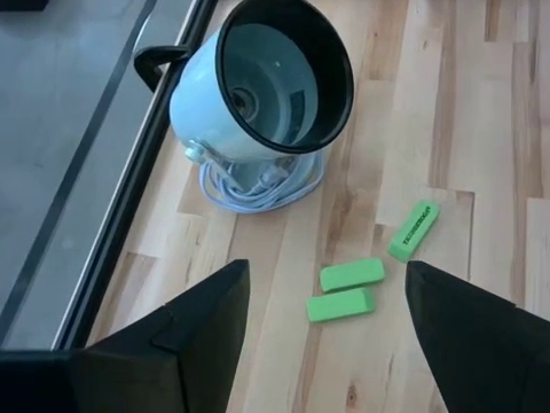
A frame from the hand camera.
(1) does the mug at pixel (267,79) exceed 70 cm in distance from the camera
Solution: No
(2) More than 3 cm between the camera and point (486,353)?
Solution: Yes
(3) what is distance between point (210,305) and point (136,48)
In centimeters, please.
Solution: 218.3 cm
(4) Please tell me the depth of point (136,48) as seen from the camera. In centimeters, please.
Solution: 196.5 cm
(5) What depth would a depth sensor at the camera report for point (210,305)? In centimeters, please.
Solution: 7.6 cm
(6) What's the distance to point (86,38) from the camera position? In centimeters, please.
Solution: 211.6 cm
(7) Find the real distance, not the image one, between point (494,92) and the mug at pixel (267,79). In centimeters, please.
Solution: 23.6 cm
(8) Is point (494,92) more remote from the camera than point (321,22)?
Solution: Yes
